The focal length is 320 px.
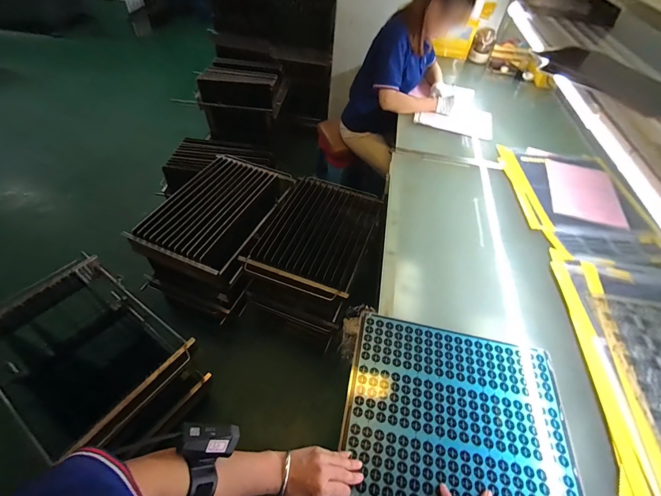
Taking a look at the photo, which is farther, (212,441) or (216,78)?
(216,78)

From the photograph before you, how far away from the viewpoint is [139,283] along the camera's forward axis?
4.659 ft

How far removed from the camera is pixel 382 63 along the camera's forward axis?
56.37 inches

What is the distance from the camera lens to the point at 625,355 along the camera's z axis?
71.1 centimetres

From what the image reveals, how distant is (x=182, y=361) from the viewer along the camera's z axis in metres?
0.94

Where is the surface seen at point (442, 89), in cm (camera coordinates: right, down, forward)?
(52.6, -74.1, 152.1)

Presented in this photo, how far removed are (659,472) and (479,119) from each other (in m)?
1.35

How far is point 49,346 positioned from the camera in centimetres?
120.1

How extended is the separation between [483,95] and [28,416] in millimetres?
2717

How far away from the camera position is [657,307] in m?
0.80

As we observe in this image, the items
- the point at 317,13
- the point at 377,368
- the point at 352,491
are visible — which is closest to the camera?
the point at 352,491

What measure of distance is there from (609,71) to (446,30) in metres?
0.75

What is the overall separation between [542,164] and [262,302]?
124.8 cm

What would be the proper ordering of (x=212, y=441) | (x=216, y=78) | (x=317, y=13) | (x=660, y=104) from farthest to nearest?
(x=317, y=13) → (x=216, y=78) → (x=660, y=104) → (x=212, y=441)

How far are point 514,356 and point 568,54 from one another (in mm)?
1641

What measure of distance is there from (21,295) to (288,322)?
0.92 m

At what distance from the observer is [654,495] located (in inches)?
21.28

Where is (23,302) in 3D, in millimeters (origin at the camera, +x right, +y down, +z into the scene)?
(-1003, 180, 1061)

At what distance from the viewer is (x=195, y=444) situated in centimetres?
38.5

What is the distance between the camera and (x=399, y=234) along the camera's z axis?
3.032ft

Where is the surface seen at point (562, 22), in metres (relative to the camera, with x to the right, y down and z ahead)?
(1.020, -0.991, 1.425)

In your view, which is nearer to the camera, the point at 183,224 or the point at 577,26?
the point at 183,224

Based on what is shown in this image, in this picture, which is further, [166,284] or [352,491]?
[166,284]
